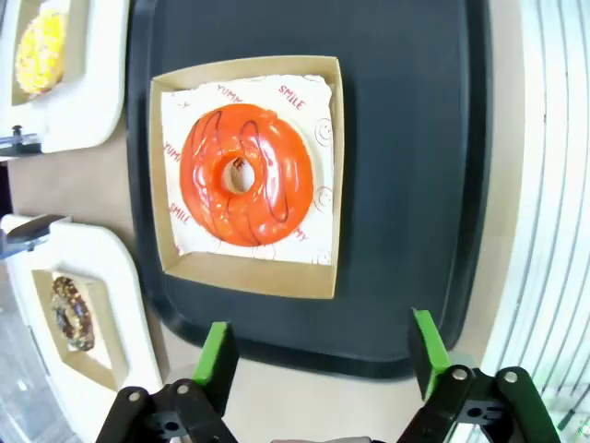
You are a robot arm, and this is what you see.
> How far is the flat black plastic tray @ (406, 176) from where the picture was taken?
0.213 meters
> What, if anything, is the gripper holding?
The gripper is not holding anything.
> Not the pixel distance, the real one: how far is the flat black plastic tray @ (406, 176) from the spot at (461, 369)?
0.148 meters
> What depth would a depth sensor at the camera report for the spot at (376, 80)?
0.201 meters
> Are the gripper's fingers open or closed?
Open
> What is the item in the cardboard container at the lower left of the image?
A chocolate doughnut with sprinkles
